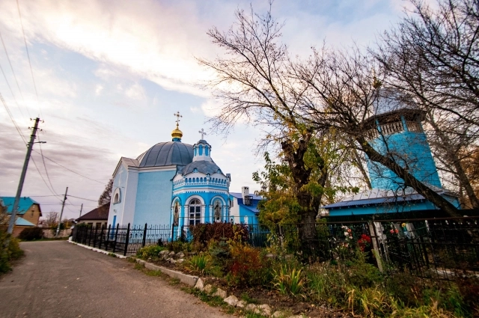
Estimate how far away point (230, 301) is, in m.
4.691
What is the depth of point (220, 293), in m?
5.029
